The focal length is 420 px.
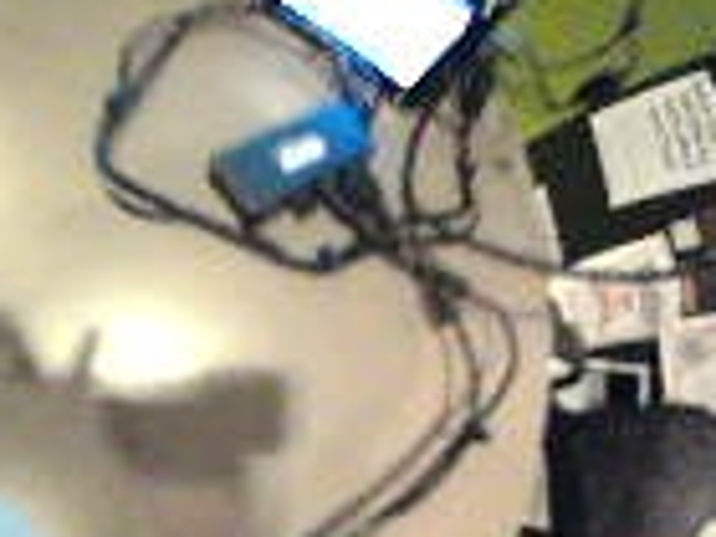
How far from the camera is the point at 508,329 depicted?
0.26 metres

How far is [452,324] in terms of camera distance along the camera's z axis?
0.23 meters

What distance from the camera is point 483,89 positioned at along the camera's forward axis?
0.992 feet

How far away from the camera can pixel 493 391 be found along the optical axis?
0.780 feet
